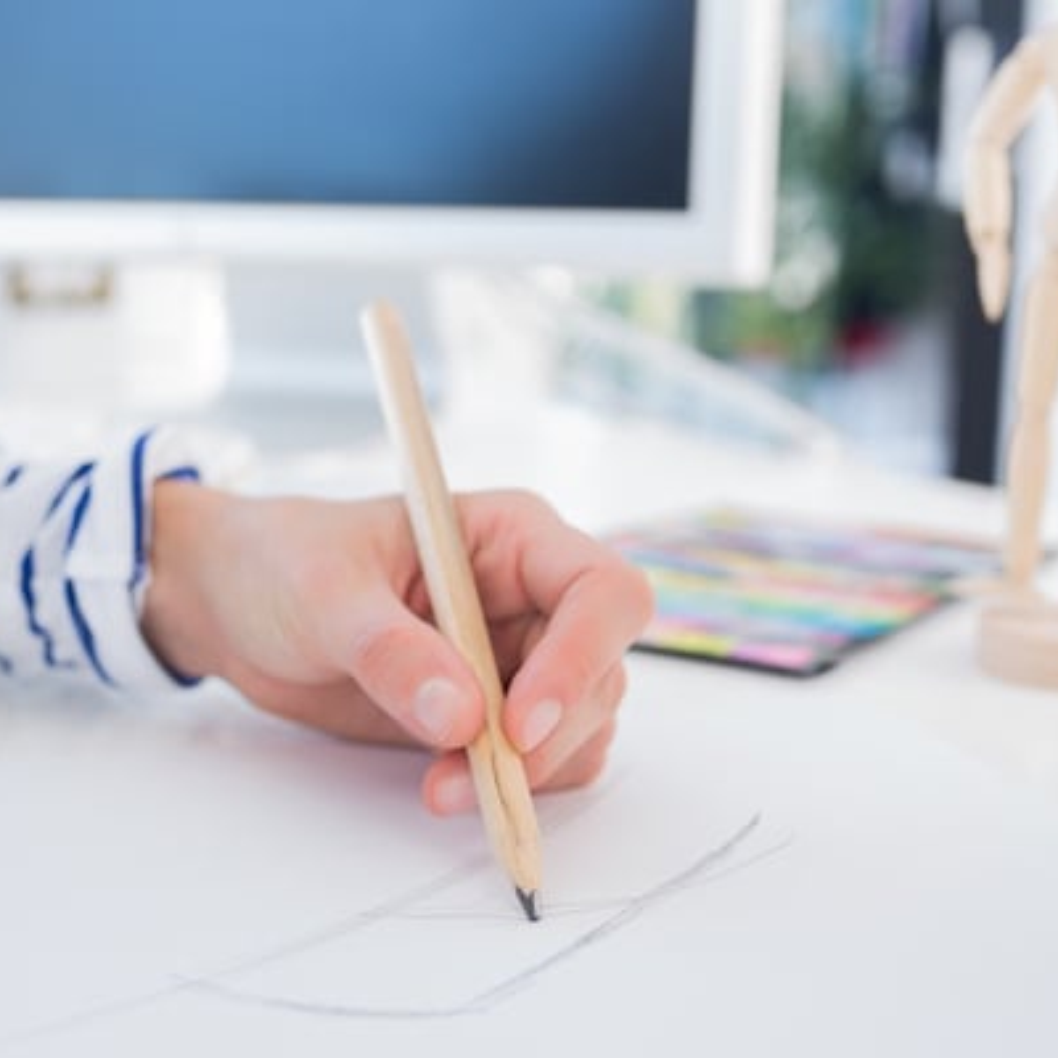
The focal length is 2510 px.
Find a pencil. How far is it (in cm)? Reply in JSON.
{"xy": [453, 604], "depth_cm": 62.3}
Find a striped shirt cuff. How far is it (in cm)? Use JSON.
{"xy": [40, 564], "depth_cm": 72.3}
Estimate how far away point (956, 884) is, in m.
0.579
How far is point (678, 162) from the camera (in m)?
1.019
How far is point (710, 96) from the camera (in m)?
1.006
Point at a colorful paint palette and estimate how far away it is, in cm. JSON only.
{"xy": [792, 585], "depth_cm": 83.2}
